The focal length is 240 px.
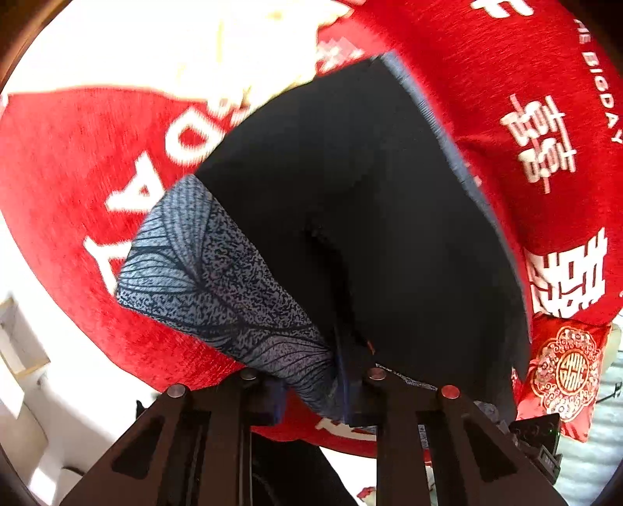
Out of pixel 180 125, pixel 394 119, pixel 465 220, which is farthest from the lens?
pixel 465 220

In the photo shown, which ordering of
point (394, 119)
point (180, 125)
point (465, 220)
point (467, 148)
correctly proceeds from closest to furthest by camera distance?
point (180, 125) → point (394, 119) → point (465, 220) → point (467, 148)

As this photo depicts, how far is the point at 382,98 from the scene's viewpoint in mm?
167

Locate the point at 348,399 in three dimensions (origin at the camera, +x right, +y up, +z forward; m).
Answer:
(0.012, -0.045, 0.070)

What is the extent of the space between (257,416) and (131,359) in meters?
0.101

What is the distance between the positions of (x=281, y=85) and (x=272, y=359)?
158mm

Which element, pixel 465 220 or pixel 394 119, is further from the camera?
pixel 465 220

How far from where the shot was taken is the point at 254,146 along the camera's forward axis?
0.114 metres

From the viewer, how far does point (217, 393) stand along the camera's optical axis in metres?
0.067

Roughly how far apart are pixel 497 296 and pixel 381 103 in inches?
10.89

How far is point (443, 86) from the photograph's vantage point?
0.257m

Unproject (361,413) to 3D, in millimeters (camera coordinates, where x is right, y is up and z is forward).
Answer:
(15, -47, 65)

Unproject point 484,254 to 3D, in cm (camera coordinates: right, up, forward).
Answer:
(21.7, 1.3, 24.8)

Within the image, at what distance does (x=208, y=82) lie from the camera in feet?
0.336

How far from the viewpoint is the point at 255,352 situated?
0.079 meters

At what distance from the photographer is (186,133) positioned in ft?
0.333

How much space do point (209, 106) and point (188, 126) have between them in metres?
0.018

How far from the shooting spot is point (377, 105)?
163 millimetres

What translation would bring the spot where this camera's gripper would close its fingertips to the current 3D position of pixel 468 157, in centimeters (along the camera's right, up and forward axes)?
(26.1, 21.4, 18.2)

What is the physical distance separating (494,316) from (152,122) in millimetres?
386

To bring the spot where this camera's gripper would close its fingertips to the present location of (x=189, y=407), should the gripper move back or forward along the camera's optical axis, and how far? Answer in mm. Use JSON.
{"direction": "back", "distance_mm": 72}

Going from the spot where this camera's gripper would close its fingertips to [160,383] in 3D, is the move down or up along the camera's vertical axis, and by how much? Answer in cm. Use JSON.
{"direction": "down", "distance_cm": 4.0}

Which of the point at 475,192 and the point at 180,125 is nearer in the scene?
the point at 180,125

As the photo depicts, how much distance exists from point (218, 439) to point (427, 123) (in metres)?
0.304

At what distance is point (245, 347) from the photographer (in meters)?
0.078

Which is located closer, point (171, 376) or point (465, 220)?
point (171, 376)

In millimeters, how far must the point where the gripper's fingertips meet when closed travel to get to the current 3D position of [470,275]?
194
